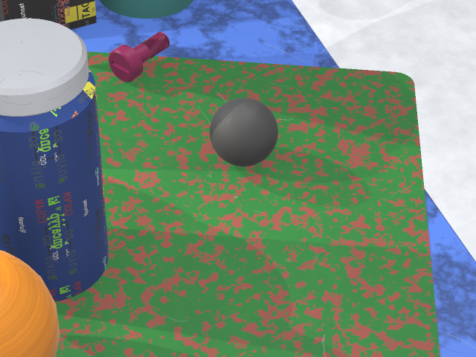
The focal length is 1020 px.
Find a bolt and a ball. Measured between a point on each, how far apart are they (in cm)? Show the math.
Bolt: pixel (134, 58), depth ~ 64.6 cm
Ball: pixel (243, 132), depth ~ 57.4 cm
Gap across the image ~ 8.4 cm
Depth gap = 64.6 - 57.4 = 7.2 cm
Distance = sqrt(gap across the image**2 + depth gap**2) = sqrt(8.4**2 + 7.2**2) = 11.1 cm
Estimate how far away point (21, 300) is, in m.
0.436
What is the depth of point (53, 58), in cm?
44.4
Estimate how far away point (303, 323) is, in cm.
51.4
